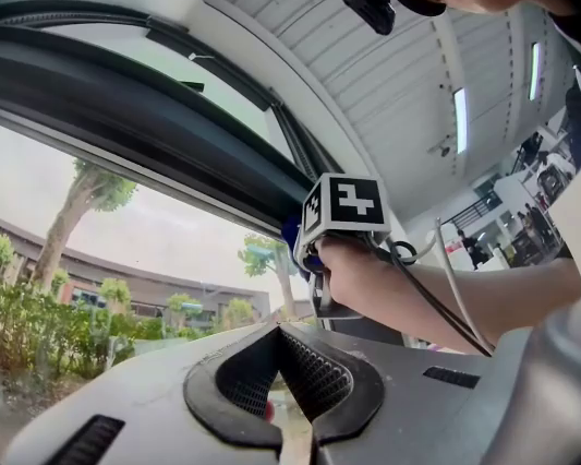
[request] What depth would a depth sensor at the camera report for the surface at (200, 353)? I need it in mm.
[reply] 62 mm or so.
[request] 150 mm — is the surface at (303, 188) closer than that to the camera? Write 1 for yes and 0 for no.
[reply] 0
[request] Checking: how far is the surface at (319, 233) from my camera right now? I need it in mm.
[reply] 153 mm from the camera.
[request] Distance of the surface at (146, 202) from the lens? I need it in mm.
[reply] Depth: 165 mm.
[request] Report the depth value at the surface at (306, 303). I need it in mm.
[reply] Around 309 mm.
